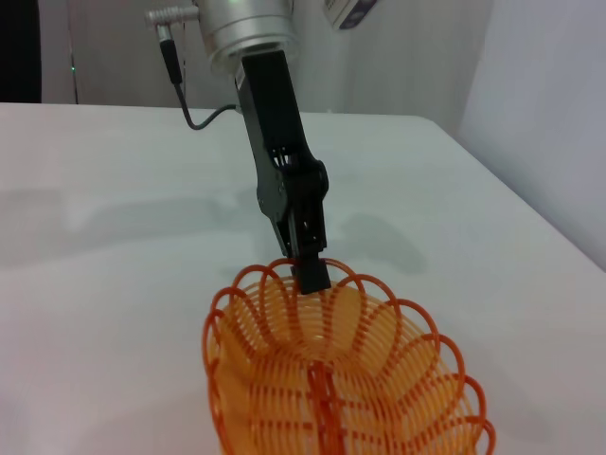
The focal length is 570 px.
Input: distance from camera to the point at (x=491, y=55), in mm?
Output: Roughly 799 millimetres from the viewpoint.
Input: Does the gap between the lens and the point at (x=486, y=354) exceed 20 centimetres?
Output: yes
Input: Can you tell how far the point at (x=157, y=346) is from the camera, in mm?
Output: It's about 396 millimetres away.
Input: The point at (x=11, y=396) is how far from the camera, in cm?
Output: Around 34.4 centimetres.
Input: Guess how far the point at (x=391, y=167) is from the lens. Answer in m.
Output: 0.711 metres or so.
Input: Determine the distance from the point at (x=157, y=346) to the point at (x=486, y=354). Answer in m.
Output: They're about 0.244 metres apart.
